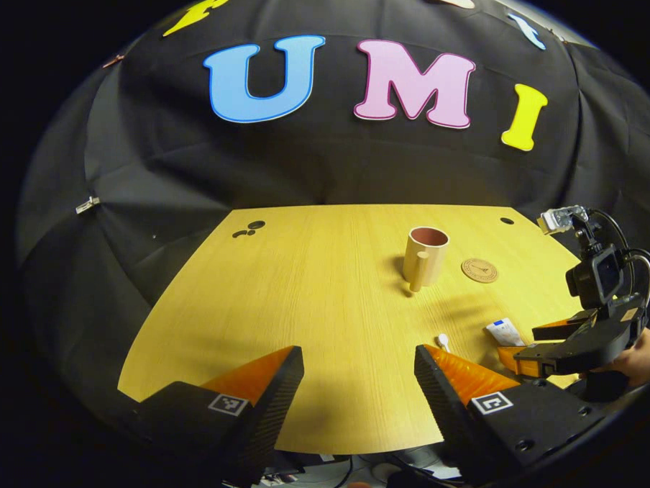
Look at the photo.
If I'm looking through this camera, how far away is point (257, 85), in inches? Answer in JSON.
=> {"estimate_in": 18.1}
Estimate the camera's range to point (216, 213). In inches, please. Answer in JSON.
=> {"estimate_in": 28.5}
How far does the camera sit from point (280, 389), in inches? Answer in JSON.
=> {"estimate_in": 3.6}
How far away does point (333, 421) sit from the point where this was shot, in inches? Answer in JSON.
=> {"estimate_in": 7.9}
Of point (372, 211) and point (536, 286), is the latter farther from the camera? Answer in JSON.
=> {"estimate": false}
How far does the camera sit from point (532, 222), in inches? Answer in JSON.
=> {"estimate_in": 24.2}
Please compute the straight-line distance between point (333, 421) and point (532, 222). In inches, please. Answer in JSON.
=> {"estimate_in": 37.5}
